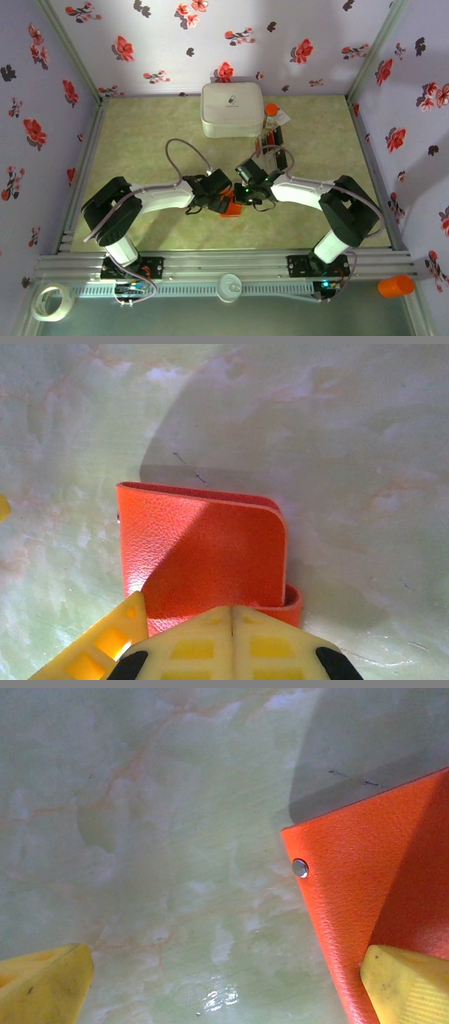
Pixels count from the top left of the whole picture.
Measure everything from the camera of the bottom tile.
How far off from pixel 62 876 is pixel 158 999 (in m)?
0.060

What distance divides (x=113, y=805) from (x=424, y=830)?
0.104 meters

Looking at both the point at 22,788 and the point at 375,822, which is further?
the point at 22,788

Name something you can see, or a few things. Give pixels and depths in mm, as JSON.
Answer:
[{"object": "card holder", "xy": [366, 898], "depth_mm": 87}]

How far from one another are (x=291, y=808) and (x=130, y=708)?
6.9cm

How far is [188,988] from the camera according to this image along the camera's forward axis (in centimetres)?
10.5

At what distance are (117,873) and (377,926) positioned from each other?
93 mm

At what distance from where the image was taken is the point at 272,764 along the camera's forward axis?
99 millimetres

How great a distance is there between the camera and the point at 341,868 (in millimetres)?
87

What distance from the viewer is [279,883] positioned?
10.1 cm

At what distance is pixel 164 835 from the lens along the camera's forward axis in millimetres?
102

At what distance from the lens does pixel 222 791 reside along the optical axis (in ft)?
0.329

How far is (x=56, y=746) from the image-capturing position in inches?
4.04

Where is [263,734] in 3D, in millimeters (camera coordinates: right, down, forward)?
(14, -44, 98)

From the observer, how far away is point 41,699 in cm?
10.2

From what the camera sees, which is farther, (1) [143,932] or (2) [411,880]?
(1) [143,932]

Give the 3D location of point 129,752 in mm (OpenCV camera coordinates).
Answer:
(-35, -38, 101)
